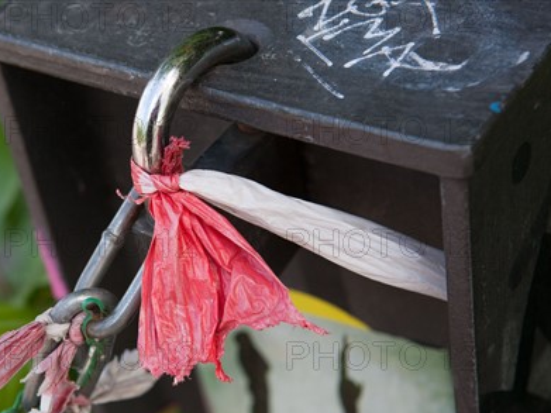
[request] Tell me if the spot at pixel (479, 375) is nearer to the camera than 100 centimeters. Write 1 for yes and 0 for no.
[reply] 1
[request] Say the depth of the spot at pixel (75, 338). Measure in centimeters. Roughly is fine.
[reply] 55
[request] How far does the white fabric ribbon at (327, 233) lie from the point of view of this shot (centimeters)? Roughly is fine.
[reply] 54
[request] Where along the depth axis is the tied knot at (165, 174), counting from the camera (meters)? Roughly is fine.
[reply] 0.54
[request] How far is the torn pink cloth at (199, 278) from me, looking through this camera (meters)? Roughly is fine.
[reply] 0.54
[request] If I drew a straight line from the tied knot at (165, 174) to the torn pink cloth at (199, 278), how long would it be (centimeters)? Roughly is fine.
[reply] 4
